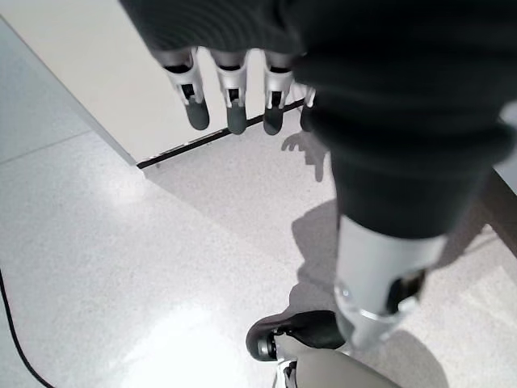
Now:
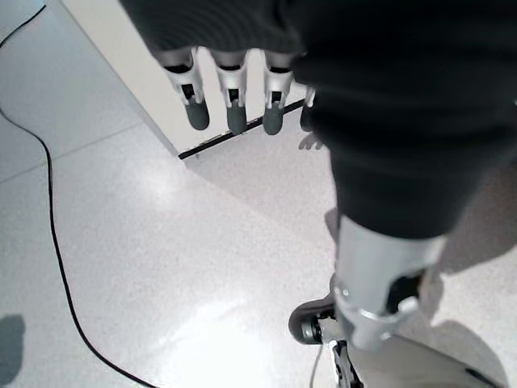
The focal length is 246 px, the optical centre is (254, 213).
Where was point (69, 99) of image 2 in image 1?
[18, 100]
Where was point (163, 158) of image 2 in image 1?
[121, 166]
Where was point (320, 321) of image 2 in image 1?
[276, 337]
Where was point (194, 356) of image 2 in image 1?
[147, 378]
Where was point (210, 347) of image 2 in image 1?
[165, 369]
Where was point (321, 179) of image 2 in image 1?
[282, 192]
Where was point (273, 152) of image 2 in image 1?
[236, 164]
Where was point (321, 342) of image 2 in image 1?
[276, 359]
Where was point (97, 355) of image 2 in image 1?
[40, 381]
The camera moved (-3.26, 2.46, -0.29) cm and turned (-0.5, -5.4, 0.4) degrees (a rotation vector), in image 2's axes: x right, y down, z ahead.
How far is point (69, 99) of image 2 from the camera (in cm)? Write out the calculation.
In image 1: (18, 100)
Lens distortion: small
Without the rotation = (18, 100) rotated by (0.5, 5.4, -0.4) degrees = (57, 108)
Shift in x = 57 − 69 = -12 px
Pixels from centre = 57 − 254 = -197 px
Depth = (focal length × move right − pixels from centre × move ahead) / shift = (246 × (-3.26) − (-197) × (-0.29)) / (-12) = (-801.96 − 57.13) / (-12) = -859.09 / (-12) = 71.6 cm
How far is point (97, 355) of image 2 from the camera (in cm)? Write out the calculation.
In image 1: (40, 381)
Lens distortion: small
Without the rotation = (40, 381) rotated by (0.5, 5.4, -0.4) degrees = (80, 367)
Shift in x = 80 − 97 = -17 px
Pixels from centre = 80 − 254 = -174 px
Depth = (focal length × move right − pixels from centre × move ahead) / shift = (246 × (-3.26) − (-174) × (-0.29)) / (-17) = (-801.96 − 50.46) / (-17) = -852.42 / (-17) = 50.1 cm
